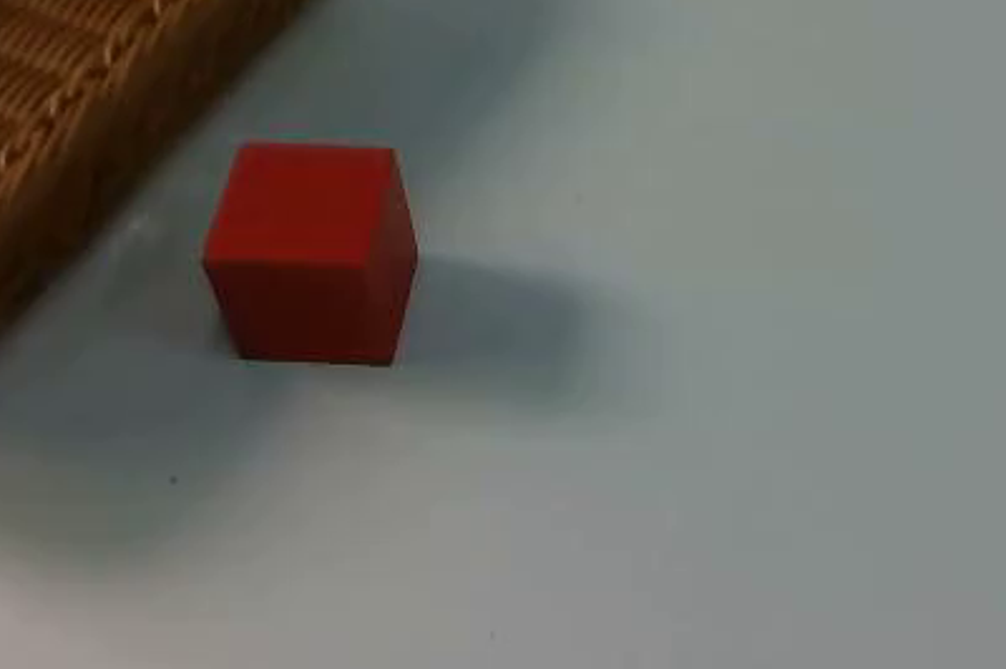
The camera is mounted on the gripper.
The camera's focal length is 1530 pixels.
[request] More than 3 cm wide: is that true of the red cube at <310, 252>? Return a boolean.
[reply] true
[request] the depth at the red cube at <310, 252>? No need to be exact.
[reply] Depth: 45 cm.
